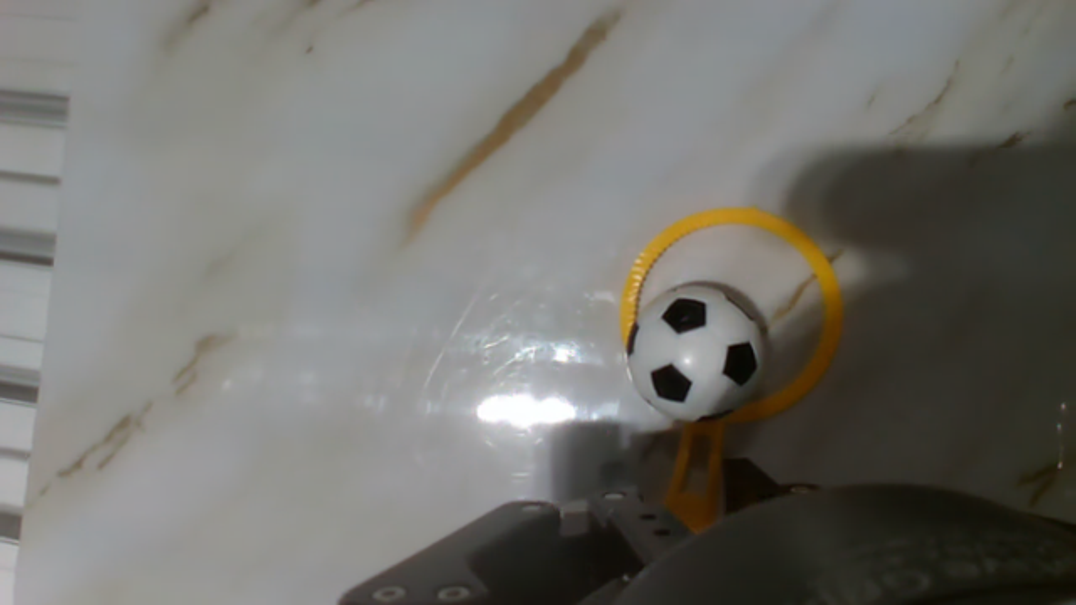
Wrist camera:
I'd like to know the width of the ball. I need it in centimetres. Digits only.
3.3

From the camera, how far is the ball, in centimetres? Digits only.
18.6

